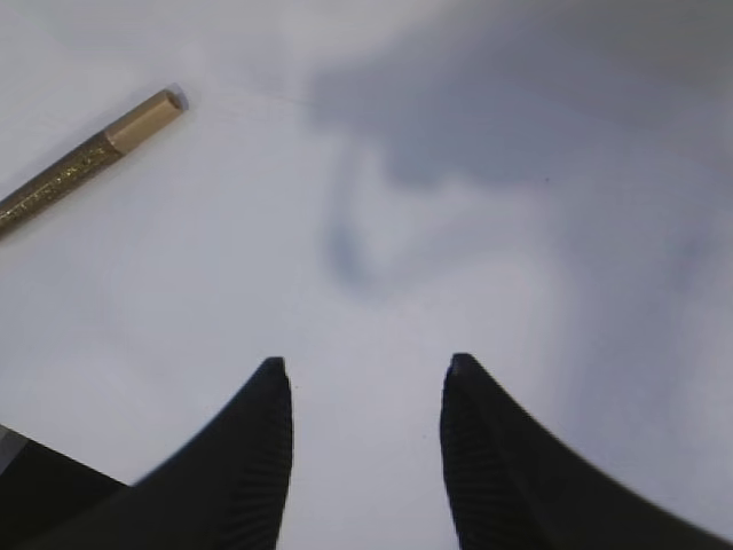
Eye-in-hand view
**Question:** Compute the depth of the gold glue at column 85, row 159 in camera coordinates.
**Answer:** roughly 25 cm

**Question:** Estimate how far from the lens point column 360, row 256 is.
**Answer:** roughly 25 cm

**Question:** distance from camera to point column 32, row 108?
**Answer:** roughly 26 cm

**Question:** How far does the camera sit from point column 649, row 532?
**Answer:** roughly 6 cm

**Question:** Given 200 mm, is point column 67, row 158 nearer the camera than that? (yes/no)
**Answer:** no

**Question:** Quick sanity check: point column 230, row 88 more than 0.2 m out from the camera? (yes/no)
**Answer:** yes

